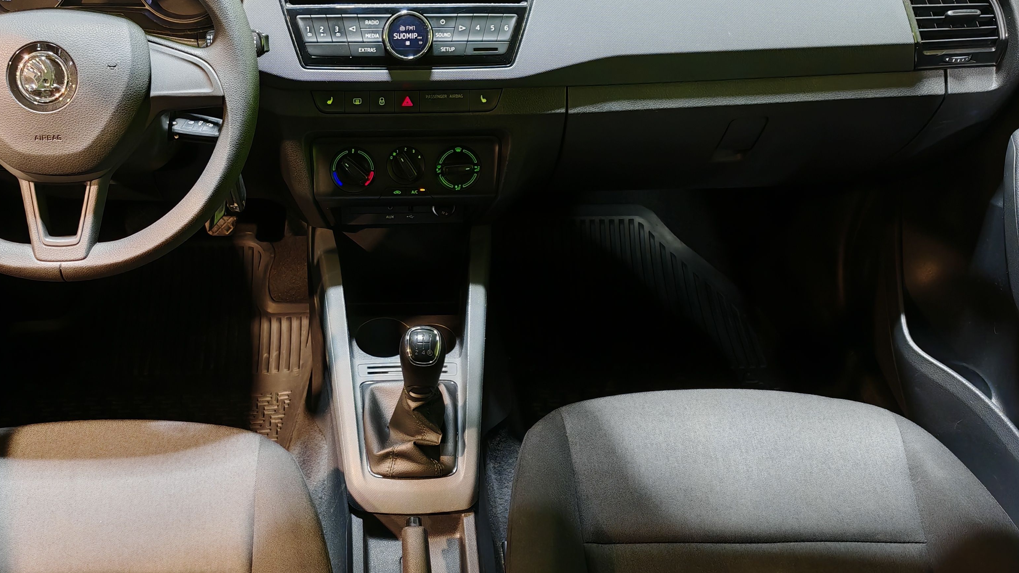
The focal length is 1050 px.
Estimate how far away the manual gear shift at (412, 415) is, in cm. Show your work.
Edge pixels: (411, 326), (416, 478)
Actual size ≈ 15.1 cm
Size in the image = √((416 − 411)² + (478 − 326)²) = 152 px
Distance = focal length × actual size / size in the image = 1050 × 15.1 / 152 = 104.3 cm
